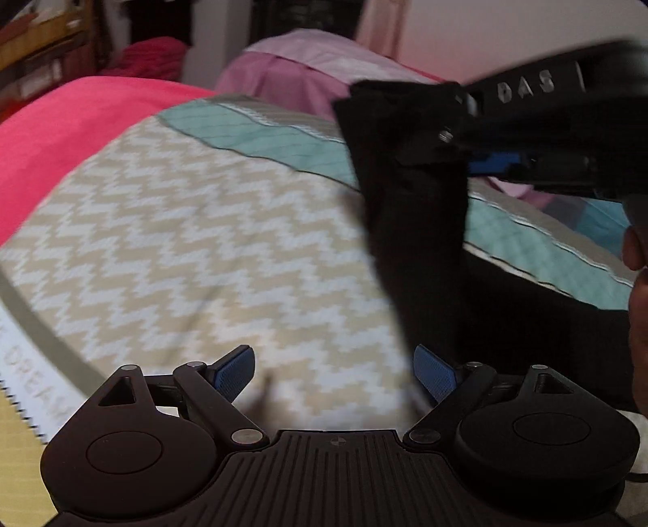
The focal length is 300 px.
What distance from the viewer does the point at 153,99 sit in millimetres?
339

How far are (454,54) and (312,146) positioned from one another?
118.1cm

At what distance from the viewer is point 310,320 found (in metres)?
0.234

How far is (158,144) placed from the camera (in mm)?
304

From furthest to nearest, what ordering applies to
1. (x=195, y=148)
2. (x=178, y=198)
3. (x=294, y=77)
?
(x=294, y=77)
(x=195, y=148)
(x=178, y=198)

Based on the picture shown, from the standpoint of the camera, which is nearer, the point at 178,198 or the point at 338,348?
the point at 338,348

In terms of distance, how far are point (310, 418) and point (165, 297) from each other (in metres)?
0.147

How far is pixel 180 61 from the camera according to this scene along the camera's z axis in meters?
1.335

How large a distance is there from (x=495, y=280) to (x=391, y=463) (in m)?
0.282

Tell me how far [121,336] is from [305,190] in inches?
8.90

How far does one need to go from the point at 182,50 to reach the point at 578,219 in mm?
2143

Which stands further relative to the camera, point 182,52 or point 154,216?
point 182,52

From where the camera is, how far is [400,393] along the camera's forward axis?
20.8cm

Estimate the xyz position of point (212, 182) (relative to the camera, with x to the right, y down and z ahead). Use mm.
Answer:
(-132, -100, 297)

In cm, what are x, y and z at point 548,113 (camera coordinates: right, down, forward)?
(6.6, -5.0, 6.6)

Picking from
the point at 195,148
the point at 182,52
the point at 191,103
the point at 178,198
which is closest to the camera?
the point at 178,198

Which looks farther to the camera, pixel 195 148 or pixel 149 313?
pixel 195 148

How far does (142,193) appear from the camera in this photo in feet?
0.873

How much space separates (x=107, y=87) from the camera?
0.319 m

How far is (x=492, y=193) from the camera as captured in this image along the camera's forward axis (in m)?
0.393

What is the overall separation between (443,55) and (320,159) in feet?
3.944

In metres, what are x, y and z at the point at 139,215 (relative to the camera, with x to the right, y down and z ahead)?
(-0.194, -0.058, 0.250)

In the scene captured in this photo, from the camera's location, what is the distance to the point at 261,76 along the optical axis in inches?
29.34
